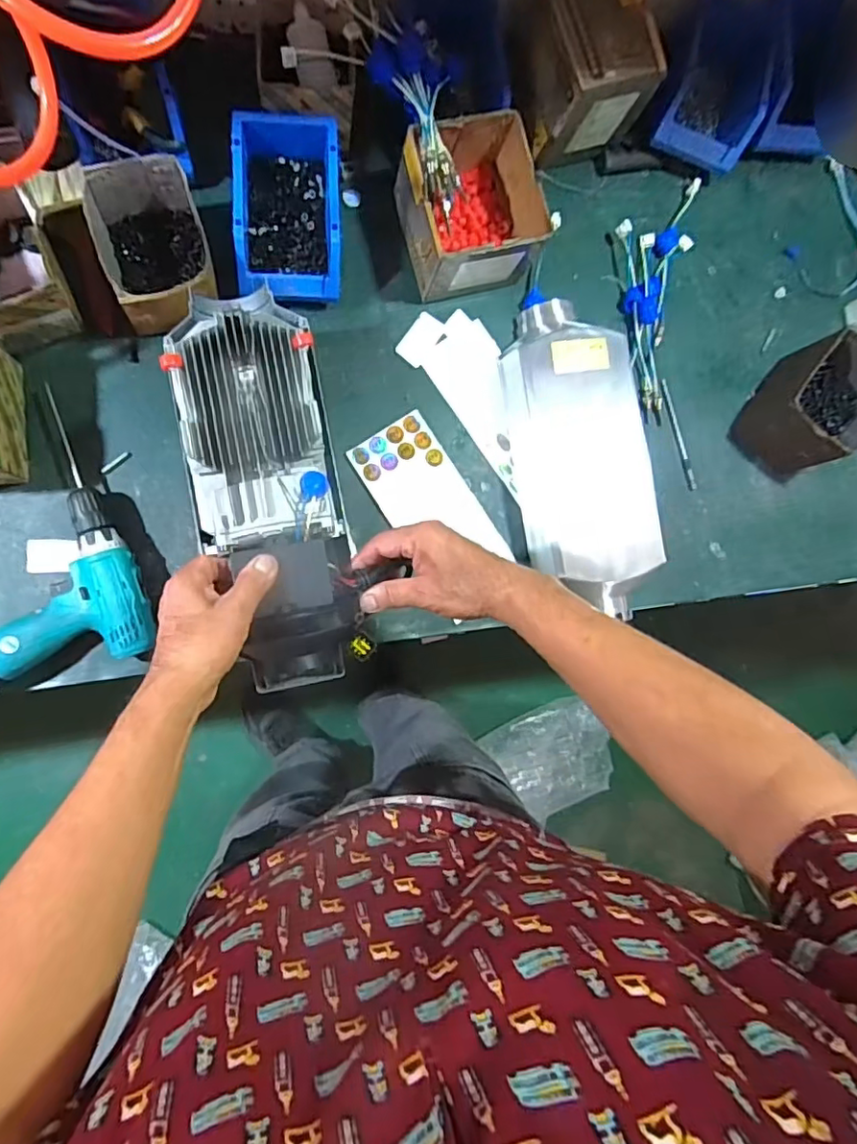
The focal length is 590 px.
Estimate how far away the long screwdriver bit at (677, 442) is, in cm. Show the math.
Edges: (661, 379), (694, 491)
True size ≈ 15.0 cm
Size in pixels = √((694 − 661)² + (491 − 379)²) = 117 px
Depth = focal length × true size / size in pixels = 590 × 15.0 / 117 = 75.6 cm
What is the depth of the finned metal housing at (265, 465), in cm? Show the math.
Edges: (226, 301), (308, 686)
True size ≈ 35.3 cm
Size in pixels = √((308 − 226)² + (686 − 301)²) = 394 px
Depth = focal length × true size / size in pixels = 590 × 35.3 / 394 = 52.9 cm
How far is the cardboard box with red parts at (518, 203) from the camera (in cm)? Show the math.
Edges: (451, 119), (493, 289)
True size ≈ 20.3 cm
Size in pixels = √((493 − 451)² + (289 − 119)²) = 175 px
Depth = focal length × true size / size in pixels = 590 × 20.3 / 175 = 68.4 cm
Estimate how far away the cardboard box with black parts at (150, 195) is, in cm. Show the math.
Edges: (116, 162), (171, 329)
True size ≈ 19.3 cm
Size in pixels = √((171 − 116)² + (329 − 162)²) = 176 px
Depth = focal length × true size / size in pixels = 590 × 19.3 / 176 = 64.7 cm
